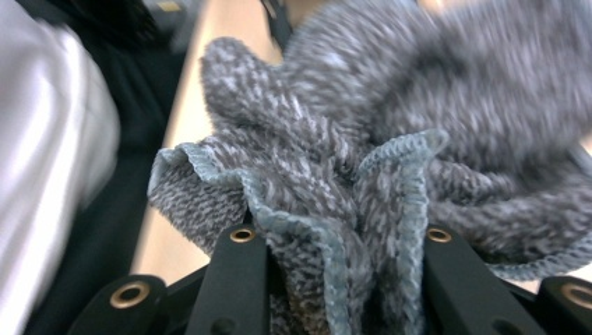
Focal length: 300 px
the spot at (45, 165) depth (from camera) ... 8 in
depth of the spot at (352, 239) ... 3 in
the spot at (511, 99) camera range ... 5 in
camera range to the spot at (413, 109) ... 5 in
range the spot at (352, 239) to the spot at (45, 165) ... 9 in
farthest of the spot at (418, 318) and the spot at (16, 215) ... the spot at (16, 215)
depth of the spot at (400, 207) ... 3 in
